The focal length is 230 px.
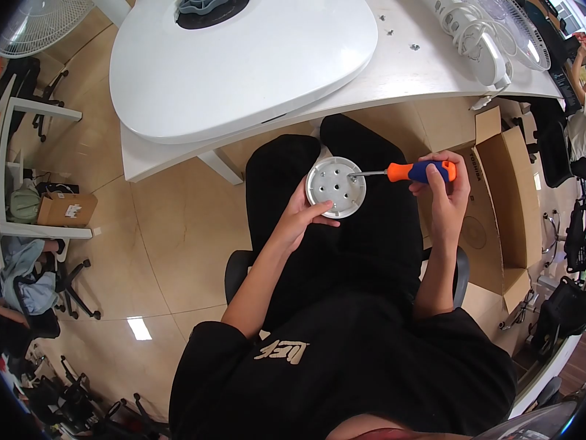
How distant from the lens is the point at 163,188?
94.3 centimetres

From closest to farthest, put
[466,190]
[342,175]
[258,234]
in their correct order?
[466,190], [342,175], [258,234]

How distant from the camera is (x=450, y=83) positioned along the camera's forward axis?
24.2 cm

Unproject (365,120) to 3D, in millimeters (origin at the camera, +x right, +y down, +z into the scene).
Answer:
(351, -478, 979)

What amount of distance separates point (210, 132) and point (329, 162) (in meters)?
0.226

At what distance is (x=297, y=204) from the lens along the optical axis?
38.3 cm

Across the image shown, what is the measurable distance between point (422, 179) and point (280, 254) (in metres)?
0.262

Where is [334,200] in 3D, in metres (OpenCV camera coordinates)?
(0.073, -0.034, 0.387)

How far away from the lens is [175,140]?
218mm

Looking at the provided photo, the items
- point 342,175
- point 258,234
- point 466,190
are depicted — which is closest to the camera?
point 466,190

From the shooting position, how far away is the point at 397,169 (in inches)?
11.91

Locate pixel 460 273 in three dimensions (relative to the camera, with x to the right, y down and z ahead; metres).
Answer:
(0.423, 0.144, 0.445)

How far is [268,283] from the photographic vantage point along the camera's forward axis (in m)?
0.398

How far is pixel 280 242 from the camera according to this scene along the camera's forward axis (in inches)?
14.86

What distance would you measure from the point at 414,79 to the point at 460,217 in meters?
0.208

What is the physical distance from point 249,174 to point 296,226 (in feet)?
0.840

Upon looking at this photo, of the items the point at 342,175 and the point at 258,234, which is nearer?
the point at 342,175

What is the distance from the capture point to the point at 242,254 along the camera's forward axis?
0.498m

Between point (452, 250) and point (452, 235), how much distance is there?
0.032 meters

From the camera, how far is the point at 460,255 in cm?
46.3

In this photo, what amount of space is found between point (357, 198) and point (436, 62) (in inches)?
11.09
